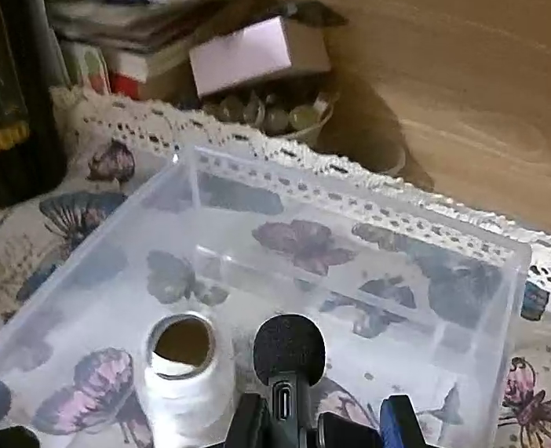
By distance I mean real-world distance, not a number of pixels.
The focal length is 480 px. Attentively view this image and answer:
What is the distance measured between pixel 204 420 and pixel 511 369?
154mm

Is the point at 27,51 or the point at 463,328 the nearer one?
the point at 463,328

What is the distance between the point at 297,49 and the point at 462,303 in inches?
7.25

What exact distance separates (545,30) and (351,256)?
194mm

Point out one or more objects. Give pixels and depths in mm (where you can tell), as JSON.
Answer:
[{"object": "small clip-on microphone", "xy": [290, 394], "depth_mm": 113}, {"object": "clear plastic bin", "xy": [208, 260]}]

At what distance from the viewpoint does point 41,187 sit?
13.16 inches

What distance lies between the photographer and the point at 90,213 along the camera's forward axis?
0.294 metres

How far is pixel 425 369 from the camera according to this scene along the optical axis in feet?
0.713

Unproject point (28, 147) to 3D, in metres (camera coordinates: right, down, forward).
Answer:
(-0.178, -0.060, 0.315)

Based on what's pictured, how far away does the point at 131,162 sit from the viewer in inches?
12.71

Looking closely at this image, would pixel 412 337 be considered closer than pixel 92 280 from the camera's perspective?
Yes

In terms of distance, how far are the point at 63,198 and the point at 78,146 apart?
0.065 metres

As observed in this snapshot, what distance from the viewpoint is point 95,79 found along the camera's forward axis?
317 mm

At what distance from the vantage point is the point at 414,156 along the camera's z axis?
35.9cm

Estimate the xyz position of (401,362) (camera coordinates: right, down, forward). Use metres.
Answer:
(0.060, 0.066, 0.220)

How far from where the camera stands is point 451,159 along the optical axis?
34.4cm

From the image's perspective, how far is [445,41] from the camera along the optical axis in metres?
0.300

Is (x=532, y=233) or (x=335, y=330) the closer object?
(x=335, y=330)
